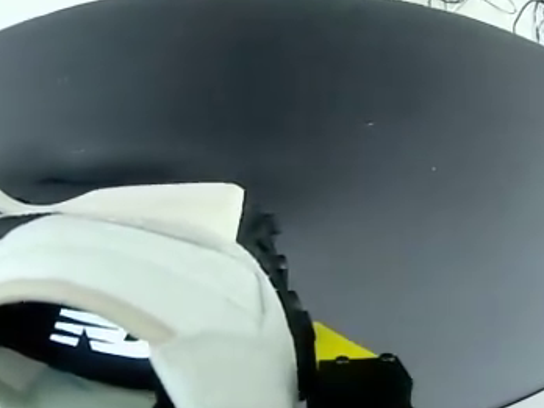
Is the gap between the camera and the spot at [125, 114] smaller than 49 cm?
Yes.
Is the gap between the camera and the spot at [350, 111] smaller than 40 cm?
Yes.
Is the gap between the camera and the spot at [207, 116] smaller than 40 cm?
Yes.
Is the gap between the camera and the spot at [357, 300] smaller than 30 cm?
Yes.
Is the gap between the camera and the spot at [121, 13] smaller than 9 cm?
No.
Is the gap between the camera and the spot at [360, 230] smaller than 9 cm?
No.
